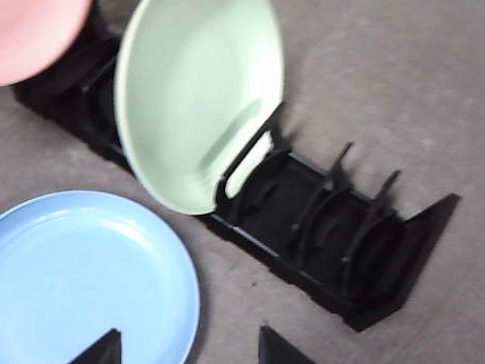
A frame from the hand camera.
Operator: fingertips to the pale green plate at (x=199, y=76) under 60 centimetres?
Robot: Yes.
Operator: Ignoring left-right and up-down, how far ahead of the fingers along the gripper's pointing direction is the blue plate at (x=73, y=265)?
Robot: 27 centimetres.
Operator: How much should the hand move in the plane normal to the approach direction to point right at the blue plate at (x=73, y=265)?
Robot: Left by 10 centimetres, then down by 11 centimetres.
